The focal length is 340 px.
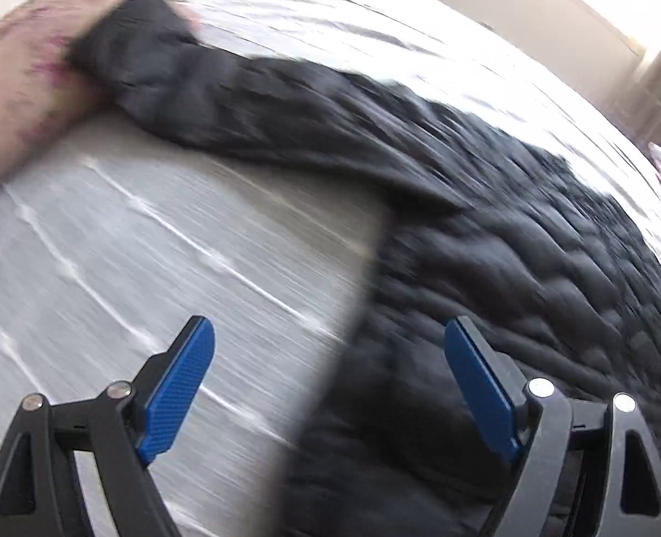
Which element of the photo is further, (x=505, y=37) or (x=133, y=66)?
(x=505, y=37)

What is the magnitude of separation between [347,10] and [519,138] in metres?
0.431

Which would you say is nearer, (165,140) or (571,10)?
(165,140)

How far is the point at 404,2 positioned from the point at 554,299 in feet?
2.945

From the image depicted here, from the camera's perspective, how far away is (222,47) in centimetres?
34.8

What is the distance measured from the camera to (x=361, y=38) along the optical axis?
471mm

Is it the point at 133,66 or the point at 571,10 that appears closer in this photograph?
the point at 133,66

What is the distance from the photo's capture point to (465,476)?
0.141 meters

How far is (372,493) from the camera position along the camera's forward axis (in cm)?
13.4

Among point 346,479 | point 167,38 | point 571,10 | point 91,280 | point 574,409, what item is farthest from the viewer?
point 571,10

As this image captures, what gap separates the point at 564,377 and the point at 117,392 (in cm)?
27.0

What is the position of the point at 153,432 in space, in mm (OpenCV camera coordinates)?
(-42, 41, 66)

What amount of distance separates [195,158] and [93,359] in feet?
0.571

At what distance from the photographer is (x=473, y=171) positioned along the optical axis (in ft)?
0.946

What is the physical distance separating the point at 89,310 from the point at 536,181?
0.437 m

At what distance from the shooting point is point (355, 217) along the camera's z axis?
263 mm

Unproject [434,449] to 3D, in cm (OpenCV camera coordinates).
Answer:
(5.3, 9.4, 14.9)

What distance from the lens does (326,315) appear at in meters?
0.215

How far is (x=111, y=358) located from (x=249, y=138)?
0.637 ft

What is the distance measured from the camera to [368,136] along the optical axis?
26.1cm

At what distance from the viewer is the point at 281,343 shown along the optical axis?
19.7 centimetres

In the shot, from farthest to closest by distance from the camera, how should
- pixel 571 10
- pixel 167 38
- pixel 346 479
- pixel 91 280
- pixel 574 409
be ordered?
pixel 571 10, pixel 167 38, pixel 91 280, pixel 346 479, pixel 574 409

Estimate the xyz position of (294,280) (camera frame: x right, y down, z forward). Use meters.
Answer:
(-0.024, 0.008, 0.220)
